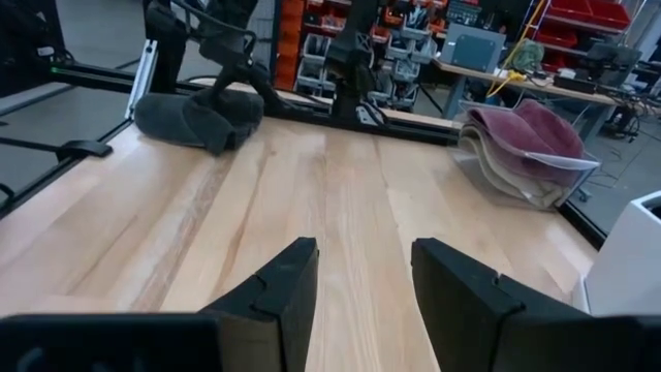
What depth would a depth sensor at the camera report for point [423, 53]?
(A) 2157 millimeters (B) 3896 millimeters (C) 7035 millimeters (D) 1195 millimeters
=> (A) 2157 millimeters
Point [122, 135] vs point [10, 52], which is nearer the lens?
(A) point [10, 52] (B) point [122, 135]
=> (B) point [122, 135]
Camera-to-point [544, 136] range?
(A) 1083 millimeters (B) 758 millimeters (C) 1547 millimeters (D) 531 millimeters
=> (D) 531 millimeters
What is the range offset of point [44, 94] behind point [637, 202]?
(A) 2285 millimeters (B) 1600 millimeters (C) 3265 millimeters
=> (A) 2285 millimeters
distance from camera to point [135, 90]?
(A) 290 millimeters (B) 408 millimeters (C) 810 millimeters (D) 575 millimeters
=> (D) 575 millimeters
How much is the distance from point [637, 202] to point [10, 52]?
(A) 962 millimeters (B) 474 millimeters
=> (A) 962 millimeters
